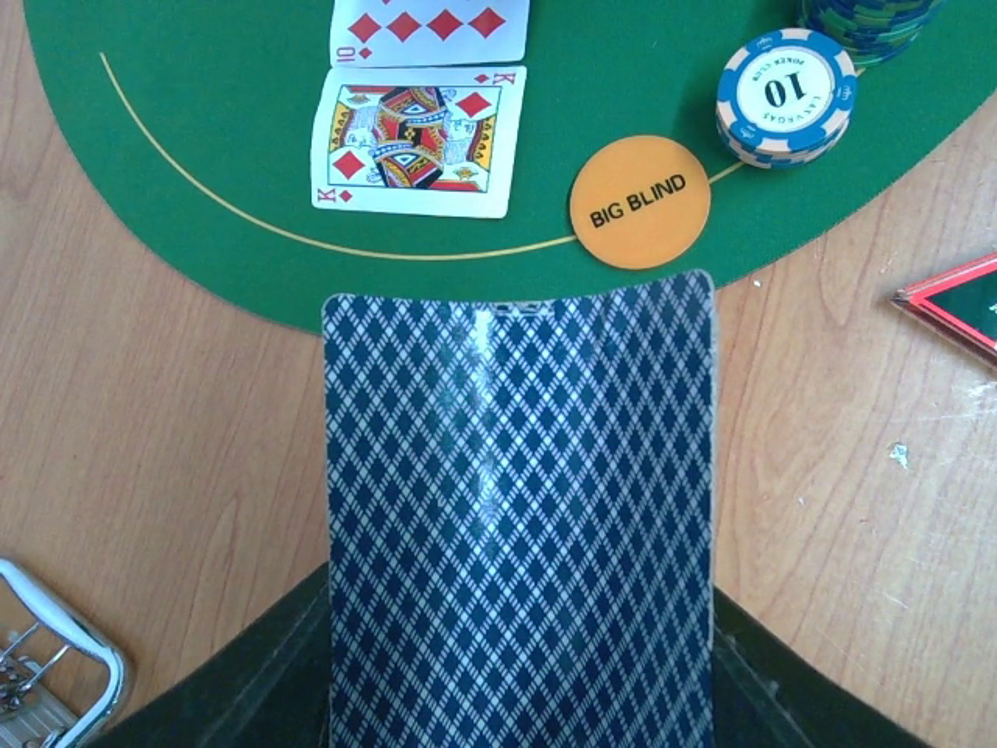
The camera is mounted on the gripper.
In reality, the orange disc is 5 centimetres wide.
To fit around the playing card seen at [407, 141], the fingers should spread 6 centimetres.
